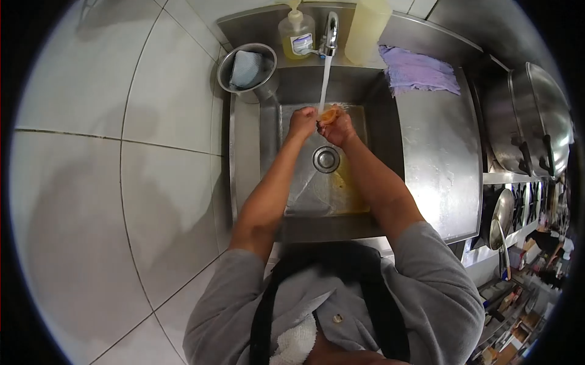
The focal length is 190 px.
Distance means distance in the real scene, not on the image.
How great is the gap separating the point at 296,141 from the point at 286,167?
0.220 ft

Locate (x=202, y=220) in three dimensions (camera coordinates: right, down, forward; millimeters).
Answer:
(-242, 93, 435)

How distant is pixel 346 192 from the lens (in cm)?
79.6

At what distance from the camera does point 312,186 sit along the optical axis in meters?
0.799

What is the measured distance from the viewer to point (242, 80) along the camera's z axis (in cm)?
43.8

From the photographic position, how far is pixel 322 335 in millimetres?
151

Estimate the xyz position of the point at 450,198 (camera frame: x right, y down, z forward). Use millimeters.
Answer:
(516, 46, 468)

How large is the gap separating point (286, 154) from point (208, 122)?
0.255 m

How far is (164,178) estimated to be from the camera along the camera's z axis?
12.94 inches

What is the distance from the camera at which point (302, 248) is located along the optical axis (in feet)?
1.598

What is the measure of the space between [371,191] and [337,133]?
0.200 metres

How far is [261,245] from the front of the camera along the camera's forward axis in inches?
12.74

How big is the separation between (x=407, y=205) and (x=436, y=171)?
0.305 m

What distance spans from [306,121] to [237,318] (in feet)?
1.404

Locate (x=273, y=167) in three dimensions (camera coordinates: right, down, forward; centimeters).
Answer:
(-5.0, -3.8, 40.7)

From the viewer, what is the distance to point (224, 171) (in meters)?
0.558

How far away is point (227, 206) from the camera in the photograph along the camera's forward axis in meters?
0.549
